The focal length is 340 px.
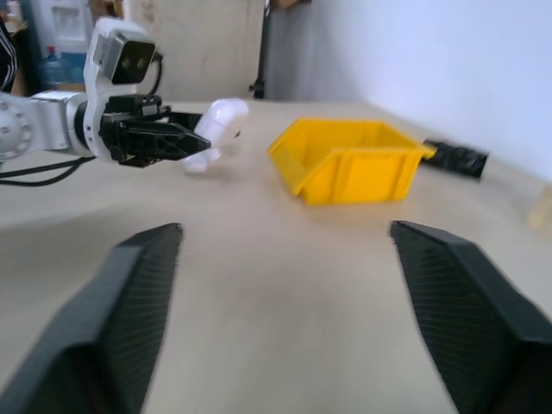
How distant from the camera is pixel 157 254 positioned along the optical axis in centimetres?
8.1

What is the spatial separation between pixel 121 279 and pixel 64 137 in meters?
0.310

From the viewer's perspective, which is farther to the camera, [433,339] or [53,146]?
[53,146]

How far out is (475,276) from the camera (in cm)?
6.7

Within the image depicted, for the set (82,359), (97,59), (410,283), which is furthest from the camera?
(97,59)

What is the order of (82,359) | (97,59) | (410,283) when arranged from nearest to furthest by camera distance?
(82,359) → (410,283) → (97,59)

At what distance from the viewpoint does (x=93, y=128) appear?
0.299m

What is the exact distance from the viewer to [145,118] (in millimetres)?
319

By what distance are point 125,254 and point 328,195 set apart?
0.354 metres

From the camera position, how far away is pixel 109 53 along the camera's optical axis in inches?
10.98

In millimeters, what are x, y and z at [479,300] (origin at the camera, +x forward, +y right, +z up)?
(64, 40, -18)

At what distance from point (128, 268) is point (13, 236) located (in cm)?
30.8

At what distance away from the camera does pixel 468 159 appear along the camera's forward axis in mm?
555

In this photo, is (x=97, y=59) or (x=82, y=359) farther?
(x=97, y=59)

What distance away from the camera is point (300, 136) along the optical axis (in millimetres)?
481

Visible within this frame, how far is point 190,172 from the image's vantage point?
446 mm

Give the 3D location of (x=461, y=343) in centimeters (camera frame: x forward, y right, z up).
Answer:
(6.9, 3.9, -2.8)

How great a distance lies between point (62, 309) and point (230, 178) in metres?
0.390

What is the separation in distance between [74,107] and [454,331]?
0.347 metres

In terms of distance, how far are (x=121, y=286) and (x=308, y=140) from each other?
1.463 feet

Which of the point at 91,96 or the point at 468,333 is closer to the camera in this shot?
the point at 468,333

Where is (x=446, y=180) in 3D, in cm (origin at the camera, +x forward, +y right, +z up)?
(52.9, 27.3, 4.2)

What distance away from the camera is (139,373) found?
0.069m
